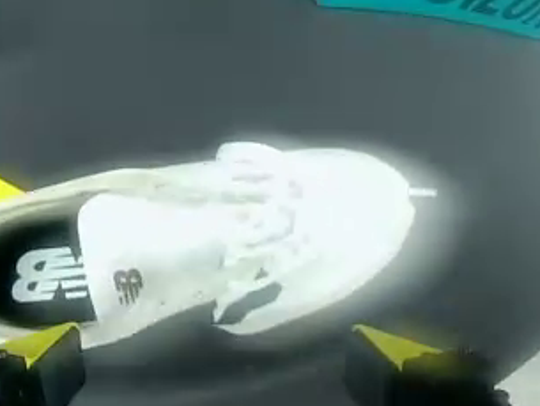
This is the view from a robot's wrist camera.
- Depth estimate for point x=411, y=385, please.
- About 3 in.
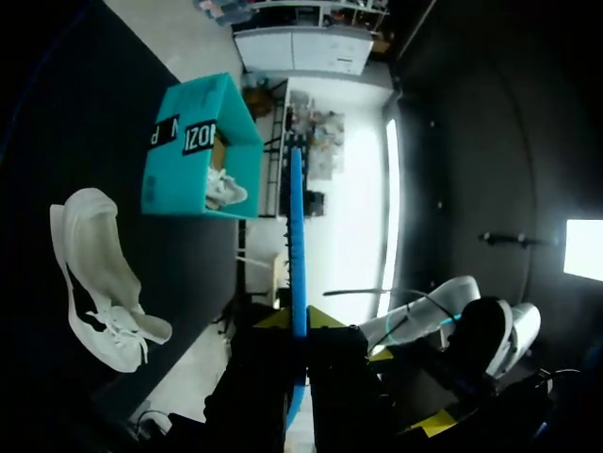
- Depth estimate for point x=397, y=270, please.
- About 105 in.
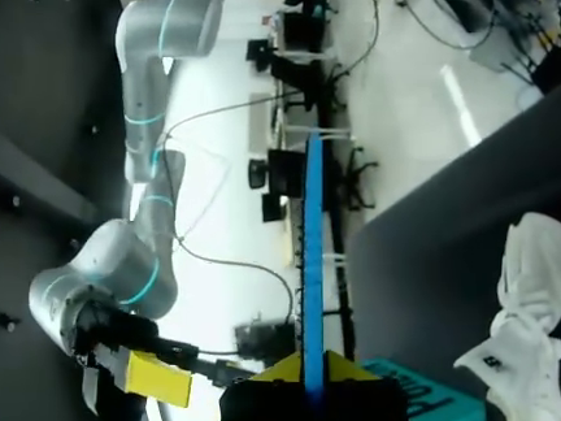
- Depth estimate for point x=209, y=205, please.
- About 128 in.
